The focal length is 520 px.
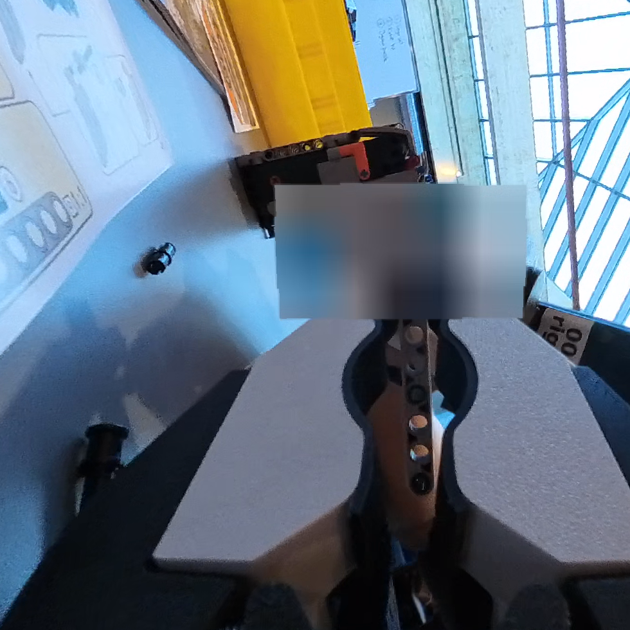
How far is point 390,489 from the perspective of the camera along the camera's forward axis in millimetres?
131

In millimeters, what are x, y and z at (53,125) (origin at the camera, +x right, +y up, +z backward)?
(-55, 42, -130)

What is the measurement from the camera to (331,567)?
0.07 metres

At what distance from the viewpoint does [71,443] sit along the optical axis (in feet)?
0.36

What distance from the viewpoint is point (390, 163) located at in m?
0.34

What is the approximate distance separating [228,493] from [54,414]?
4.7cm

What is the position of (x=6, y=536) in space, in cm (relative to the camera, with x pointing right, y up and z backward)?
(-4.4, -3.3, -8.9)

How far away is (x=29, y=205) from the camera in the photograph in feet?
0.34

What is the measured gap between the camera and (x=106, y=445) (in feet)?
0.36

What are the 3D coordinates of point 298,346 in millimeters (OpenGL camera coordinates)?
(-1, -6, -105)

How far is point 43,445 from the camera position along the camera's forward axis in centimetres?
10.2

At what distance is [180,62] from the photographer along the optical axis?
272mm

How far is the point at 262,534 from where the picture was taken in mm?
70

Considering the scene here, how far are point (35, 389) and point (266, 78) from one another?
469 millimetres
